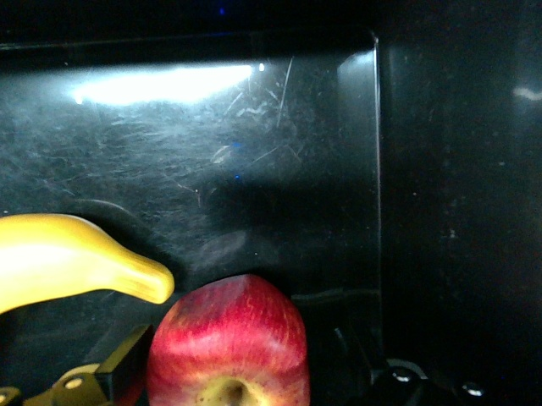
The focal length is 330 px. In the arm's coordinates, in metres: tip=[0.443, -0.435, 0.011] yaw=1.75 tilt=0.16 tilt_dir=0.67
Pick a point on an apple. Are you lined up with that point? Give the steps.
Apple: pixel (229, 347)
Spot straight below the gripper: (252, 330)
Gap right in the picture ~ -0.008 m
Gap up in the picture ~ 0.021 m, after correcting for the viewing angle (in raw pixels, the point is below the landing spot)
Picture right, in the arm's axes = (cos(yaw), sin(yaw)) = (cos(1.75), sin(1.75)) = (-0.178, 0.984)
Picture up, in the arm's axes = (-sin(yaw), cos(yaw)) = (-0.984, -0.178)
Move = gap right * picture right + gap up * picture up = -0.008 * (-0.178, 0.984) + 0.021 * (-0.984, -0.178) = (-0.019, -0.012) m
Target = tip + move = (0.443, -0.435) + (-0.019, -0.012) = (0.424, -0.447) m
Distance to move = sqrt((-0.019)**2 + (-0.012)**2) = 0.022 m
Lined up (within 0.02 m)? 0.022 >= 0.02, so no
